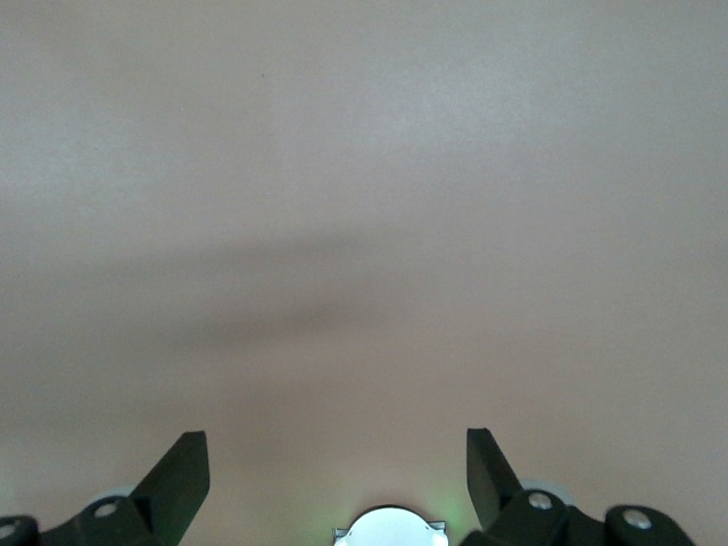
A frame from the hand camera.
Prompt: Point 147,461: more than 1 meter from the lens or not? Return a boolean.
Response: False

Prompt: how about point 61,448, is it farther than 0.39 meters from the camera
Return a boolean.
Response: True

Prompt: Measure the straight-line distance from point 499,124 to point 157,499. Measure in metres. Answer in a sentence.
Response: The distance of point 499,124 from point 157,499 is about 0.575 meters.

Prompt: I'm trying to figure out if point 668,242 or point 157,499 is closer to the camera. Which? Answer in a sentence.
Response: Of point 668,242 and point 157,499, the lower depth value goes to point 157,499.

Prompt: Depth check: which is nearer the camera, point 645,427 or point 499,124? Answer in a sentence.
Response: Comparing how far point 645,427 and point 499,124 are from the camera, the nearer is point 499,124.

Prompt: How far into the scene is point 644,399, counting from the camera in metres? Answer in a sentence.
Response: Relative to the camera, point 644,399 sits at a depth of 0.662 meters.

